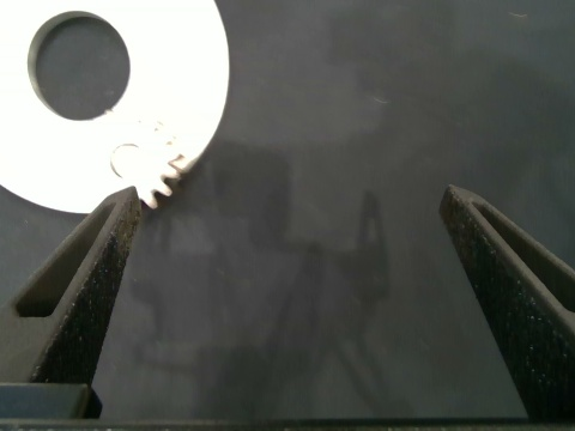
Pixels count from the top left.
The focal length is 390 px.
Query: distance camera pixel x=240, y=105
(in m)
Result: Around 0.192 m.
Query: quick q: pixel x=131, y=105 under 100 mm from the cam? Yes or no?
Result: No.
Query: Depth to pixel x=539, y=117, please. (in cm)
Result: Around 20.7 cm.
